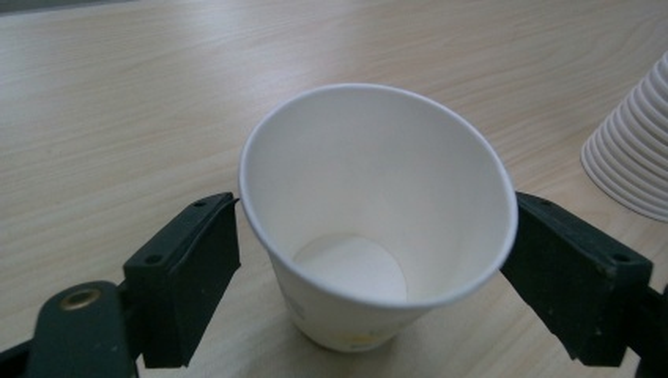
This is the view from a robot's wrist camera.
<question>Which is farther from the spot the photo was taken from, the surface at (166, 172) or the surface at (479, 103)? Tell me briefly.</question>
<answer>The surface at (479, 103), by depth.</answer>
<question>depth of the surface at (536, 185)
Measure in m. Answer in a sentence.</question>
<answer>It's roughly 0.203 m from the lens.</answer>
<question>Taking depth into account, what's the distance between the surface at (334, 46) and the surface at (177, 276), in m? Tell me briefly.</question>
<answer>About 0.261 m, straight-line.</answer>
